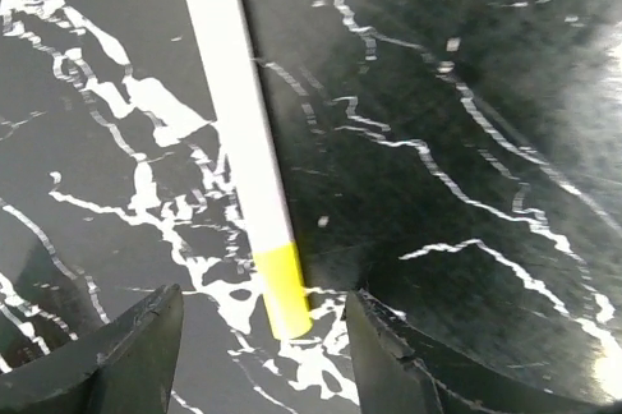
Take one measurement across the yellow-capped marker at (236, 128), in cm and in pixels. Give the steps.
Actual size ~ 1.5 cm
Endpoints: (220, 133), (267, 121)
Apparent size = sqrt((267 - 220)**2 + (133 - 121)**2) = 49 px
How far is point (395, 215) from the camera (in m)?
0.141
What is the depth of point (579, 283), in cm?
12.6
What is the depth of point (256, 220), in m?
0.153
